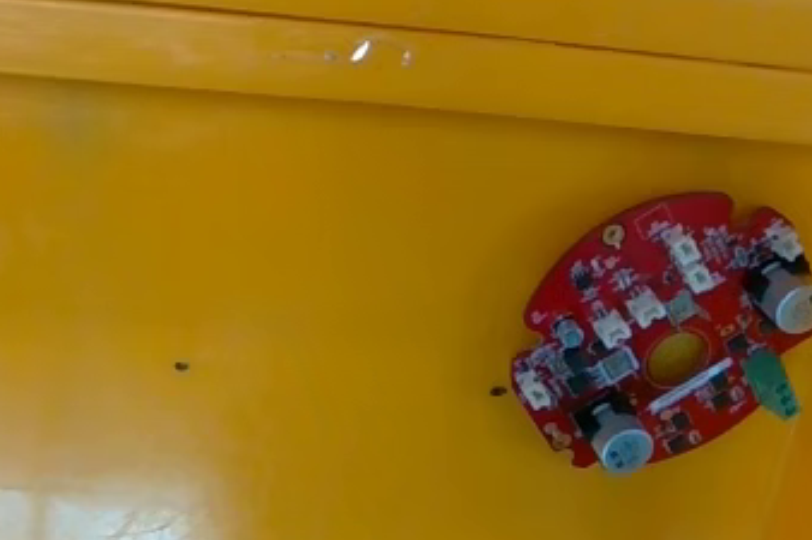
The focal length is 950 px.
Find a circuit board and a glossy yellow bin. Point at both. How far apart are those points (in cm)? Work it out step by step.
Circuit board: at (671, 325), depth ≈ 27.2 cm
Glossy yellow bin: at (215, 37), depth ≈ 18.2 cm
Gap in the image plane ≈ 13.1 cm
Depth gap = 27.2 − 18.2 = 9.0 cm
Straight-line distance = √(gap in the image plane² + depth gap²) = √(13.1² + 9.0²) = 15.9 cm
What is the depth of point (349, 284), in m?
0.271
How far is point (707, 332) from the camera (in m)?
0.278
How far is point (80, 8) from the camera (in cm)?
17.8
